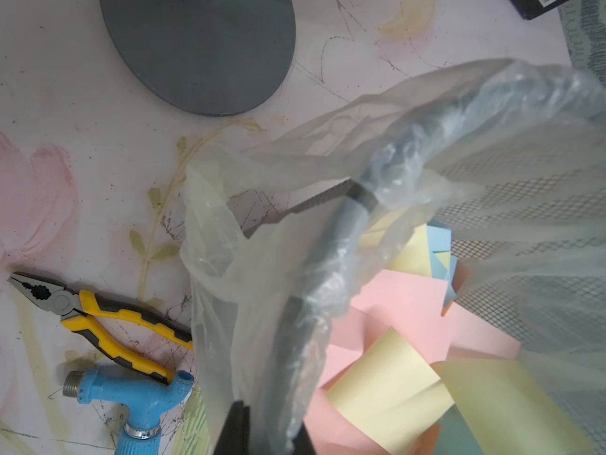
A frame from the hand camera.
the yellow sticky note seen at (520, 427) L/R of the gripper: right
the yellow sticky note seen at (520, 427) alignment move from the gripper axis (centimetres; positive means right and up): (15, -9)
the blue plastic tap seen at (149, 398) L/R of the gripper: left
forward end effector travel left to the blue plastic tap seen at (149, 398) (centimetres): 13
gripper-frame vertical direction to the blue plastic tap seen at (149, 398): down
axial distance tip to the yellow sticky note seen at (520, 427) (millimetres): 55
